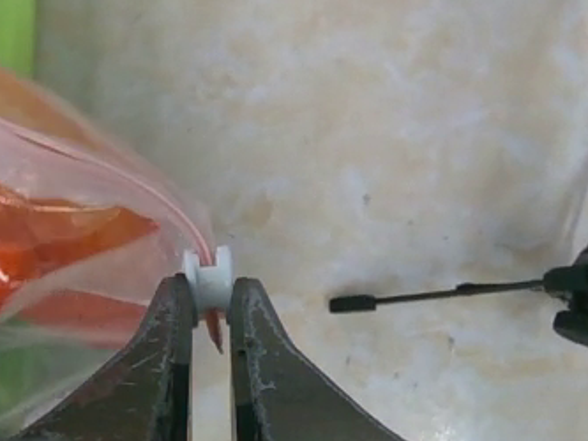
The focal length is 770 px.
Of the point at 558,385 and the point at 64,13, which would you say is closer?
the point at 558,385

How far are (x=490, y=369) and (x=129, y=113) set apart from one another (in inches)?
9.06

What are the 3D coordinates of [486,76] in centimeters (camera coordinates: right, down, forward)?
(10.4, -7.9, 42.2)

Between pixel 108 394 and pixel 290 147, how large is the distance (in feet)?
1.076

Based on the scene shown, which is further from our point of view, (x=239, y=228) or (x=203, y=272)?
(x=239, y=228)

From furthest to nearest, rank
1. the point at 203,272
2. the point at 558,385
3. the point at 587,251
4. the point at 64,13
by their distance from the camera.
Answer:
the point at 64,13
the point at 558,385
the point at 587,251
the point at 203,272

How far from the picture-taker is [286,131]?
0.412 meters

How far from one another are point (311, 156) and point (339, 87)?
0.042 metres

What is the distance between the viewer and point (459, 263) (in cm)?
40.2

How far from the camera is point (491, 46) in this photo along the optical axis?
425mm

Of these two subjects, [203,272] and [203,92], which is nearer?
[203,272]

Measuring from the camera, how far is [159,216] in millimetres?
156

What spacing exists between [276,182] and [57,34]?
0.151 metres

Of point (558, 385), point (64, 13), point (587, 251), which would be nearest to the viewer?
point (587, 251)

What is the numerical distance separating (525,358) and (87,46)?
0.939ft

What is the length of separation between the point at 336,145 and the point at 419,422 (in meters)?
0.147

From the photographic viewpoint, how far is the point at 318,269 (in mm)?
399

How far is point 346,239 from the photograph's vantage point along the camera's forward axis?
403mm

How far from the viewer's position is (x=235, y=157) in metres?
0.409

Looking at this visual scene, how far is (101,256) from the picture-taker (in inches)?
6.50

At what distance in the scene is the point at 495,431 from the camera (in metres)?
0.387

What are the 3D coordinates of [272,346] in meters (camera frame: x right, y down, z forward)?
(-0.003, 0.018, 0.108)

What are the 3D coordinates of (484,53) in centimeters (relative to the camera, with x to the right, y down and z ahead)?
(10.4, -9.2, 42.4)
